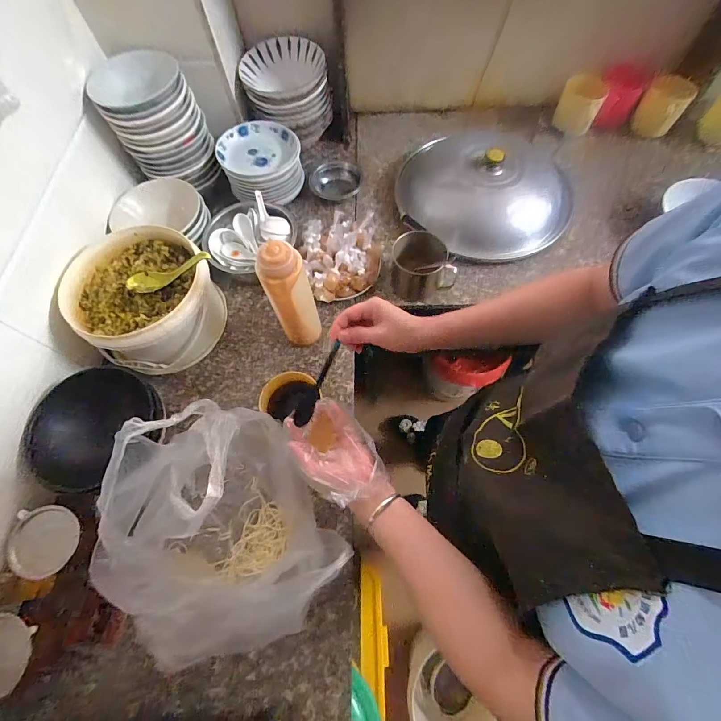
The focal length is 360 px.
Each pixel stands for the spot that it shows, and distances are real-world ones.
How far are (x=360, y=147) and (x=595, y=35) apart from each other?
32.20 inches

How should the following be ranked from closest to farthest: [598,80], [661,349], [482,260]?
[661,349], [482,260], [598,80]

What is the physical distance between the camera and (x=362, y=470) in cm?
42.5

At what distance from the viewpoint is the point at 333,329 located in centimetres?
45.1

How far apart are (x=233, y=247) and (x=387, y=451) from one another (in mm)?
932

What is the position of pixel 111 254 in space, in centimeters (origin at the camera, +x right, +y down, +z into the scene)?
(-45.6, -19.3, 65.6)

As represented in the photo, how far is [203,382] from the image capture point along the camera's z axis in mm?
681

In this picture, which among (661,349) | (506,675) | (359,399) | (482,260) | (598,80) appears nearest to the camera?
(661,349)

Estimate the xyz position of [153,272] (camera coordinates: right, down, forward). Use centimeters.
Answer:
(-36.8, -15.6, 63.7)

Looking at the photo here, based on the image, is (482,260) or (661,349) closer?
(661,349)

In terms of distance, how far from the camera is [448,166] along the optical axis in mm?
775

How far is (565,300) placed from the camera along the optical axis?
1.353 ft

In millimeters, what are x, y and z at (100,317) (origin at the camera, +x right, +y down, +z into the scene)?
(-447, -74, 615)

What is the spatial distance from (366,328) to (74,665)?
2.023 ft

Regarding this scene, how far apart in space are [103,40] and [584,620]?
1.128 meters

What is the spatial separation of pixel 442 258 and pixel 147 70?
2.205 ft

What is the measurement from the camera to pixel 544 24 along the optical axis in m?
0.971

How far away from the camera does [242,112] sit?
32.61 inches

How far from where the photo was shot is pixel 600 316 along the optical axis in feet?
1.300

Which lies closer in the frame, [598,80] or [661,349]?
[661,349]

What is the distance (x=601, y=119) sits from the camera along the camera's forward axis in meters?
0.882

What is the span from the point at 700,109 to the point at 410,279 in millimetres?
870

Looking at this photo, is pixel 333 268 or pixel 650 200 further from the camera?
pixel 650 200
